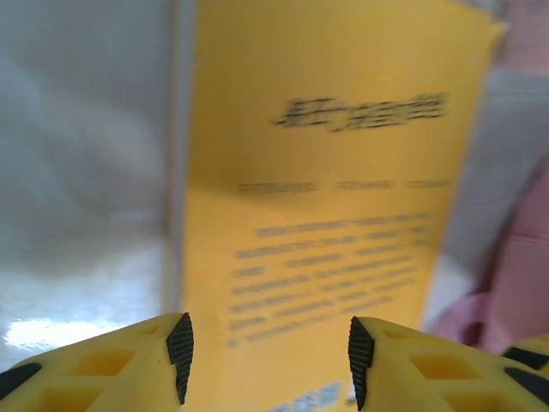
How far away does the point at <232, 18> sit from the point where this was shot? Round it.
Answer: 0.10m, roughly.
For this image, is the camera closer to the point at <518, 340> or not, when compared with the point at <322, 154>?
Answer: no
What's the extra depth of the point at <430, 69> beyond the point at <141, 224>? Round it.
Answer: I'd say 0.03m.
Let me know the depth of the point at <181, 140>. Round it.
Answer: 0.11m or so.
